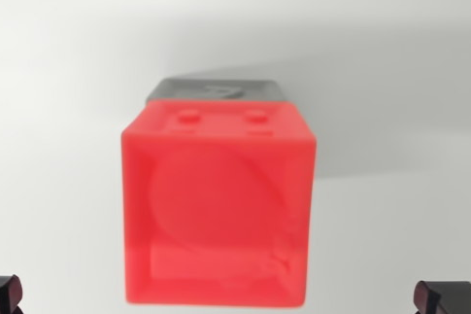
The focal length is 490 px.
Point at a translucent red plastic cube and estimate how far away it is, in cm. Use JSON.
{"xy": [216, 208], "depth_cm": 14.3}
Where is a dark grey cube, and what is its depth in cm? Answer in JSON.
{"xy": [216, 87], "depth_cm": 22.0}
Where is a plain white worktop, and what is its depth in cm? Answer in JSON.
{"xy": [26, 72], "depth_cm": 23.4}
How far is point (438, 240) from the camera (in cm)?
25.9
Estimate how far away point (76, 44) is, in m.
0.230
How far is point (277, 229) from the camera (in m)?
0.145
